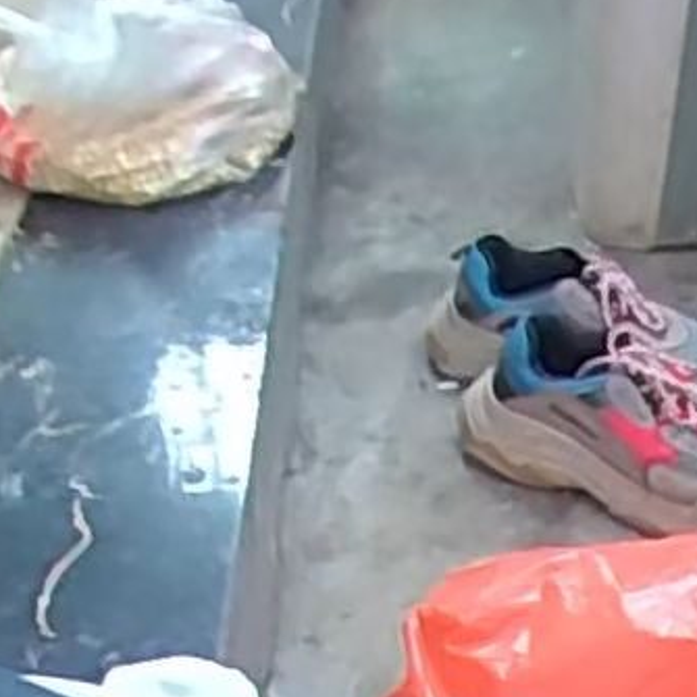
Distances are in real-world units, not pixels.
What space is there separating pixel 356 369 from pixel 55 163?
0.322 meters

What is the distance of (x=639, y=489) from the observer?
113.1 cm

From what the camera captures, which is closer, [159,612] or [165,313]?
[159,612]

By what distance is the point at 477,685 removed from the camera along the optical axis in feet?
2.663

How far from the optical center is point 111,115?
1.420 metres

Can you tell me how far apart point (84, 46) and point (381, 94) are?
81.2cm

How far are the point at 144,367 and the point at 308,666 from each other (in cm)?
24.5

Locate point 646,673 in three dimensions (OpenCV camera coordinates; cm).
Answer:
(15.5, 16.9, 76.4)

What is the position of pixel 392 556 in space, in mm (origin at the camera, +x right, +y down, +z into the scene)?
(33, 158, 1132)

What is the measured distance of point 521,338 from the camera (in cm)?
119.8

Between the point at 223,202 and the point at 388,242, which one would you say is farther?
the point at 388,242

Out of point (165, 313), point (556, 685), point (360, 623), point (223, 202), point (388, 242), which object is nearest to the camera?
point (556, 685)

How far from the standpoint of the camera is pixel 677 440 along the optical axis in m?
1.128

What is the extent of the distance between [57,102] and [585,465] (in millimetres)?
603

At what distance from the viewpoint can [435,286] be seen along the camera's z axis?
1505mm

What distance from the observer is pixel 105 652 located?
834 mm

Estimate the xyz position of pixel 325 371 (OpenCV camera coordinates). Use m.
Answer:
(-0.021, 0.022, 1.400)

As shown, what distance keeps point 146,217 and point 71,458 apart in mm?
392

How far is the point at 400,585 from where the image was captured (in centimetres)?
109.9

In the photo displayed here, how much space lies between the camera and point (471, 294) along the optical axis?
1.340 meters

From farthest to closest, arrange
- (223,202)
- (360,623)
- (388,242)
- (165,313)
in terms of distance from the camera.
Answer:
(388,242) > (223,202) > (165,313) > (360,623)

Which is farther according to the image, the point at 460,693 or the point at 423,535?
the point at 423,535

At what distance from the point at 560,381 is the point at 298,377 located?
0.991ft
